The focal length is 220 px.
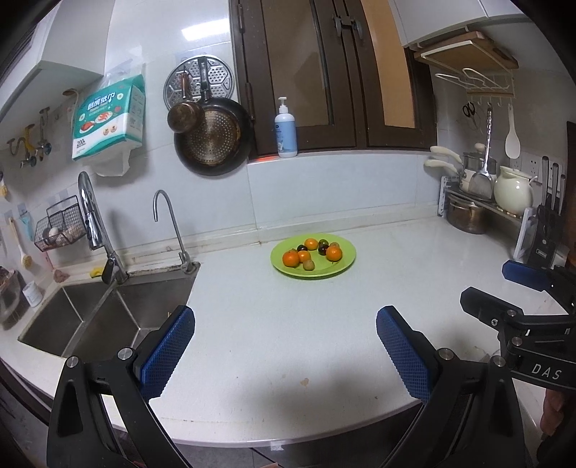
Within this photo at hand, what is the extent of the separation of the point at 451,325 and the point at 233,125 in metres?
0.661

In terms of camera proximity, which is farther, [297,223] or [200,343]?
[297,223]

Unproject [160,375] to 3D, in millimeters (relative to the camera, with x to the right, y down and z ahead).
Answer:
(-49, 52, 66)

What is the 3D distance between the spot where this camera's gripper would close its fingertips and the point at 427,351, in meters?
0.086

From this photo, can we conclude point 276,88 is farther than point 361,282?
Yes

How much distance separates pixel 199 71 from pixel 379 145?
63.5cm

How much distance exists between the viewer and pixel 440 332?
294 millimetres

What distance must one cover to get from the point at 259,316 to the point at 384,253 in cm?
36.5

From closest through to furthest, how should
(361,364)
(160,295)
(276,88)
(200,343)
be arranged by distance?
1. (361,364)
2. (200,343)
3. (160,295)
4. (276,88)

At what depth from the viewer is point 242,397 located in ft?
0.826

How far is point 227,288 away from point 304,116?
571 mm

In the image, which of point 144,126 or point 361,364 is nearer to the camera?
point 361,364

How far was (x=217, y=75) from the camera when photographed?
465 millimetres

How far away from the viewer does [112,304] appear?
516mm

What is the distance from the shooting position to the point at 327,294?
44.1 cm

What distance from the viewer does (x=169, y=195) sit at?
0.601 m

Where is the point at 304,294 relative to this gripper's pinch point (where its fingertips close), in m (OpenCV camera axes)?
(0.039, 0.069, 0.322)

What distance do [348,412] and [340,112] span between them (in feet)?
2.532

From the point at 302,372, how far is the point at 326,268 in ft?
0.902

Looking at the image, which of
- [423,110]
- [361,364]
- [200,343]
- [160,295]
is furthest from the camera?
[423,110]

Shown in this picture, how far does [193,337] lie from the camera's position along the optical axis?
36.3 centimetres

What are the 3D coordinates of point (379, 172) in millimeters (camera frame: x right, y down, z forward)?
(310, -236, 657)

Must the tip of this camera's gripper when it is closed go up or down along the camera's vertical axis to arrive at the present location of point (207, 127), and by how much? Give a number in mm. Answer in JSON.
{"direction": "up", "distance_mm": 339}

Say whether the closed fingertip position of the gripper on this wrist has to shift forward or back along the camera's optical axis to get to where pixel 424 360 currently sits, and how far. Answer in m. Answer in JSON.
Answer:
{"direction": "back", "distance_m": 0.069}

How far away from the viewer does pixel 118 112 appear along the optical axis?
376 mm

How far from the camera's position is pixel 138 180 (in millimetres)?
560

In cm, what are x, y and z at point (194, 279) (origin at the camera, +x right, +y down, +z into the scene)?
(-24.7, 9.6, 56.0)
